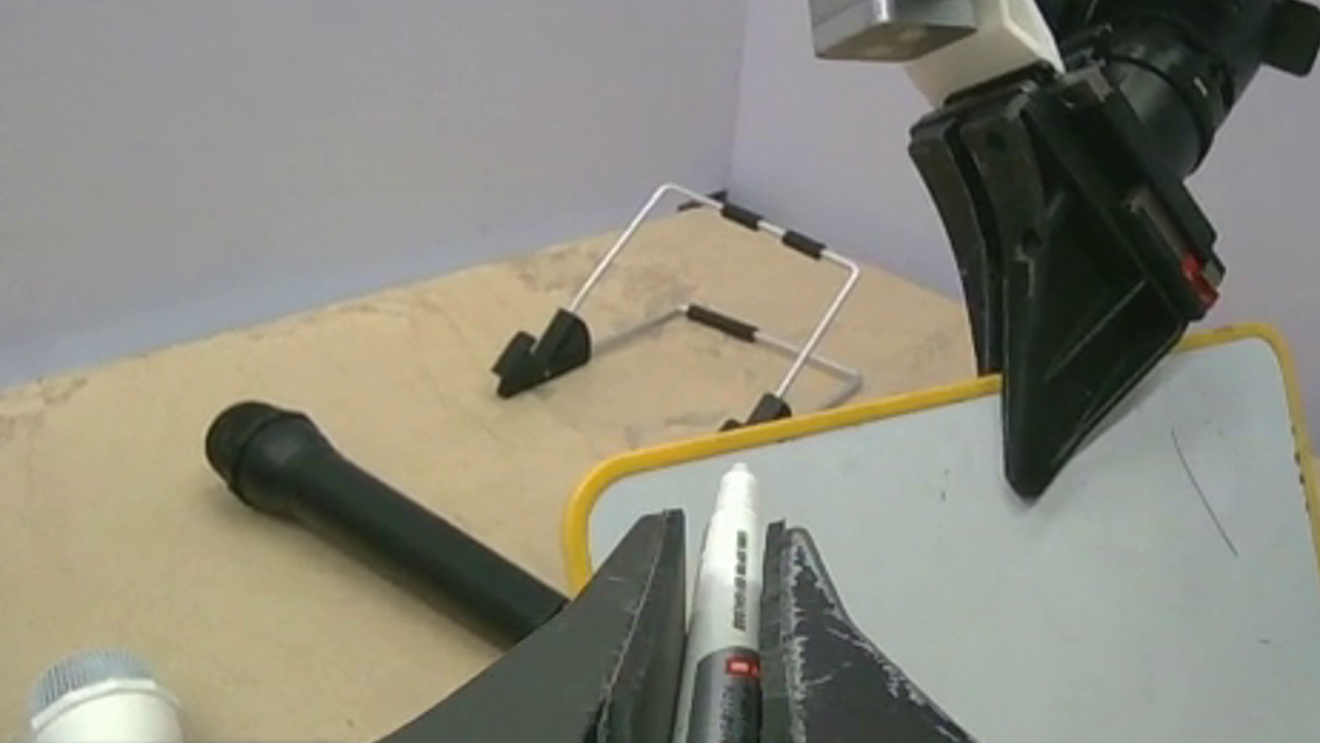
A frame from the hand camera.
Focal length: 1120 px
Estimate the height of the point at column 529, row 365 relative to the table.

1.9 centimetres

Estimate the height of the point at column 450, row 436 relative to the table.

0.0 centimetres

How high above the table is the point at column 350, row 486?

3.5 centimetres

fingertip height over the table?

24.7 centimetres

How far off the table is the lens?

33.9 centimetres

